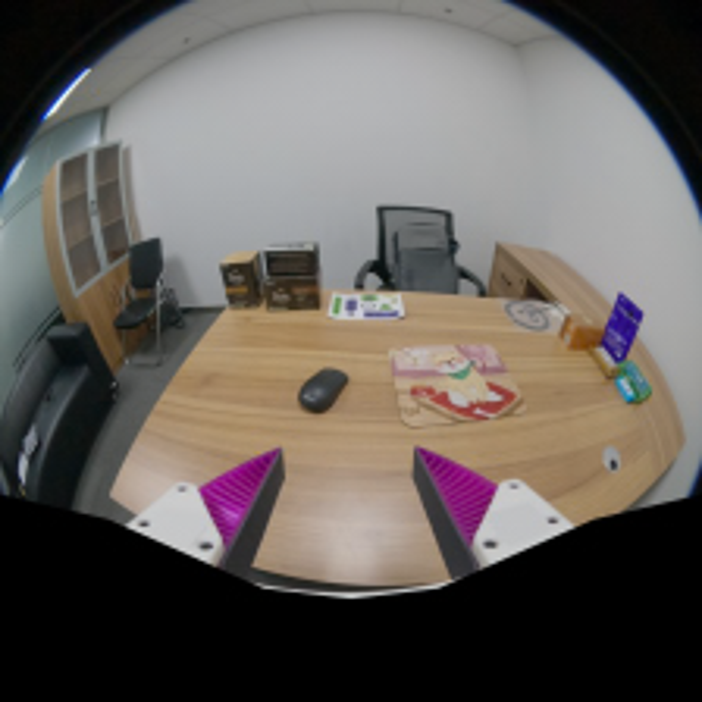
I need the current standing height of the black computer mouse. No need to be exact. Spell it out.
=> Three centimetres
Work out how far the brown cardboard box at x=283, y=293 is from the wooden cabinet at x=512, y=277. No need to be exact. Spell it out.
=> One hundred fifteen centimetres
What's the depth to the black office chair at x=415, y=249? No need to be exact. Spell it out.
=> One hundred twenty-six centimetres
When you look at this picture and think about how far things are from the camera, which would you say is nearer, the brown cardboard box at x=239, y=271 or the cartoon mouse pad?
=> The cartoon mouse pad
